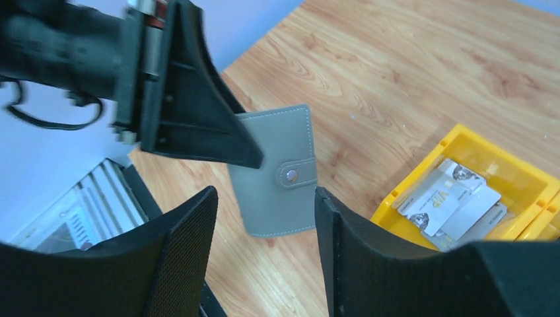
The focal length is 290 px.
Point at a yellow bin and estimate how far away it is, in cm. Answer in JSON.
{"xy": [527, 187], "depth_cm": 32.4}
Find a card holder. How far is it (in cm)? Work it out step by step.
Location: (273, 188)
Edge pixels: (265, 111), (281, 235)
Apparent span = √((281 - 265)² + (235 - 111)²) = 125 px
True span ≈ 10.2 cm
Depth = focal length × true span / apparent span = 290 × 10.2 / 125 = 23.7 cm
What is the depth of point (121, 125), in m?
0.17
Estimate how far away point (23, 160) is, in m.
0.49
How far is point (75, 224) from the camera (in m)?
0.54
